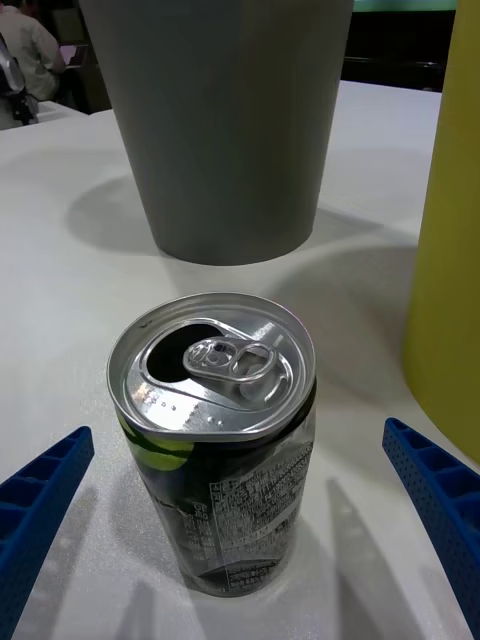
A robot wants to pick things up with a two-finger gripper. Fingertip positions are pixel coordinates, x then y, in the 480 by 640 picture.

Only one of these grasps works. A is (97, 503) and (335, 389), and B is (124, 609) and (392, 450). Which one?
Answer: A

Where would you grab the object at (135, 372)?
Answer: [[95, 442], [341, 409]]

